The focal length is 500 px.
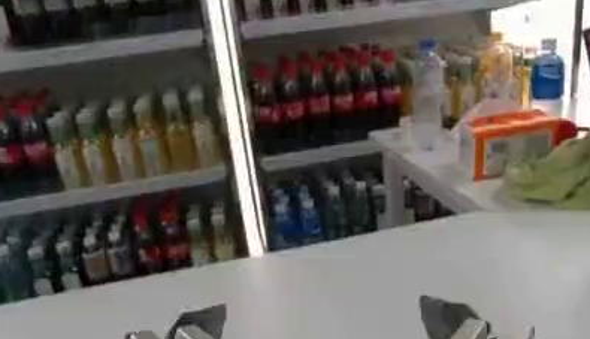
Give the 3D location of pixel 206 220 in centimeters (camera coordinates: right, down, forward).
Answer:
(-25.8, 15.1, 145.8)

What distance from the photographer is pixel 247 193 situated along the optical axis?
1.300 metres

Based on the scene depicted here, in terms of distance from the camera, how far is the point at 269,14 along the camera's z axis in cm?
136.4

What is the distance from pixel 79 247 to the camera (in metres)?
1.407

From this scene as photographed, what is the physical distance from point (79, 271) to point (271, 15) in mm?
884

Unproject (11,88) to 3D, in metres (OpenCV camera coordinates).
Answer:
(-0.862, -0.242, 1.549)

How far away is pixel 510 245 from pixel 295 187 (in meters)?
1.007

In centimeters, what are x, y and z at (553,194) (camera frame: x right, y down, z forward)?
(37.0, 3.6, 69.1)

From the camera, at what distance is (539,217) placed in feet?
2.185

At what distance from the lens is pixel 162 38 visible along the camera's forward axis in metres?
1.284

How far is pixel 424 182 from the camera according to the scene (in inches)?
39.50

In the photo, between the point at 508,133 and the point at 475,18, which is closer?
the point at 508,133

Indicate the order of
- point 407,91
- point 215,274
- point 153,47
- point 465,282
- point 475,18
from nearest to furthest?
point 465,282, point 215,274, point 153,47, point 407,91, point 475,18

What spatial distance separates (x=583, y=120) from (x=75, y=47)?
3.964ft

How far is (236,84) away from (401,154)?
17.25 inches

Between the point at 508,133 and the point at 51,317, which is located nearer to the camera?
the point at 51,317

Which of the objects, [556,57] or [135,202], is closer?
[556,57]

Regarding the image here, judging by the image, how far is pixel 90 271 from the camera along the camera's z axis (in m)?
1.368

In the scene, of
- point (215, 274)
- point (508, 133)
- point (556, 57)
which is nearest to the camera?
point (215, 274)

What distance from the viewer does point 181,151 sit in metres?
1.361

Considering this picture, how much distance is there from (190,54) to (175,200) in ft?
1.624

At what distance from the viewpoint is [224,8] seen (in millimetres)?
1175

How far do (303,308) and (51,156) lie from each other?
1040 mm
